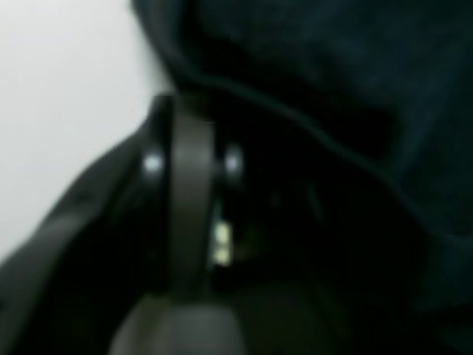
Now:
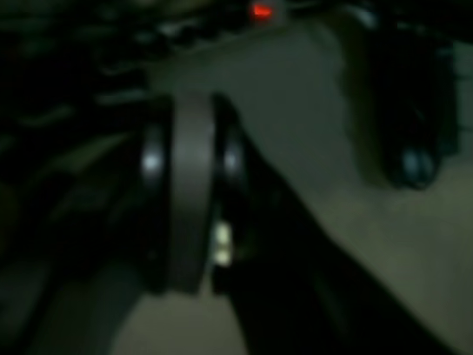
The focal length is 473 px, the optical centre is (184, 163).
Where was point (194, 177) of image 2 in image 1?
moved
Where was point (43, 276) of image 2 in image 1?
on the gripper
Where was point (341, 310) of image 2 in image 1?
on the gripper
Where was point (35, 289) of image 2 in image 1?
on the gripper
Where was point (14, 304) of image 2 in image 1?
on the gripper
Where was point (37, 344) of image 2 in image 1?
on the gripper
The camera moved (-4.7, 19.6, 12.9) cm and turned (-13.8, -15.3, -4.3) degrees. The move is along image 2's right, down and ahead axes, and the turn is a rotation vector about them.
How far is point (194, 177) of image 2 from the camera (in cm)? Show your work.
Same point in image 1: it moved, so can't triangulate
Estimated depth ≈ 9.0 cm
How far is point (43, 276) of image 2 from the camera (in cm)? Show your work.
Same point in image 1: it moves with the camera, so can't triangulate
Estimated depth ≈ 6.7 cm
